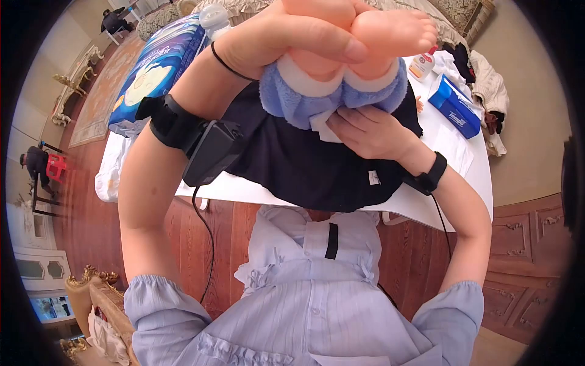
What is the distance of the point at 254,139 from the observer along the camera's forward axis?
336 millimetres

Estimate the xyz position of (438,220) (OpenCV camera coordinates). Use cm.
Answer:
(31.4, 7.8, 30.7)

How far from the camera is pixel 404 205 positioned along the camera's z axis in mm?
311

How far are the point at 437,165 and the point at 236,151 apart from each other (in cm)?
26.7

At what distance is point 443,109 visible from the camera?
32.9 cm

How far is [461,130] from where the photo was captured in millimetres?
325

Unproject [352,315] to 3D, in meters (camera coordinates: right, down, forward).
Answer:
(0.086, 0.188, 0.208)

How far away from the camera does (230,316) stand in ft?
0.568

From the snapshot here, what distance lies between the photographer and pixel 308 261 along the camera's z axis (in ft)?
1.170

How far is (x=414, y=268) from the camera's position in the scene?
0.970m

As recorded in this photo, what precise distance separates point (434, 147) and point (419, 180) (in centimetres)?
16.1

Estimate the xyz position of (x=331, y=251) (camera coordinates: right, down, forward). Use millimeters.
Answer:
(86, 152, 395)

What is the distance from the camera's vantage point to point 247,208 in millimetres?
1077

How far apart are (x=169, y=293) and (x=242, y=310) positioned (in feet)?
0.321

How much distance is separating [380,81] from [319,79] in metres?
0.051

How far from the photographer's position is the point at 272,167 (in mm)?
319
